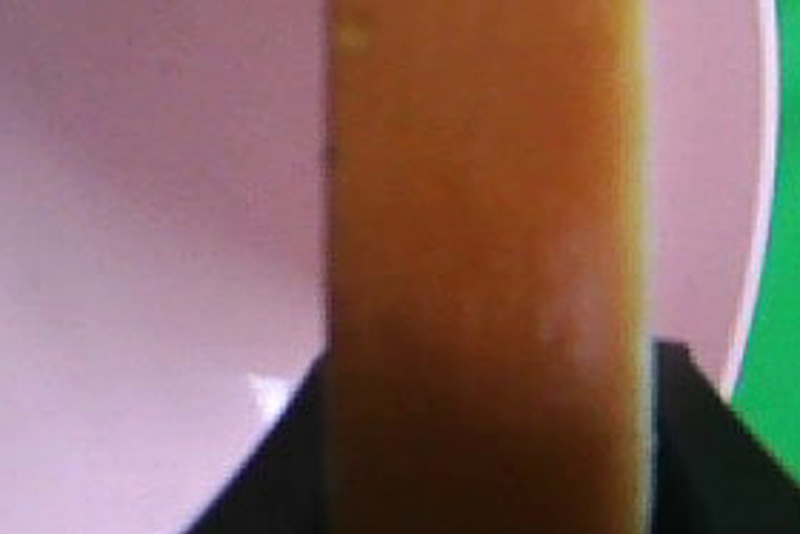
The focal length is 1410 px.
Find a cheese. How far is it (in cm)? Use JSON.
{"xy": [487, 338], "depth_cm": 7.2}
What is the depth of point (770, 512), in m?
0.089
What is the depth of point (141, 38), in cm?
18.1
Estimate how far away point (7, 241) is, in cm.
17.3
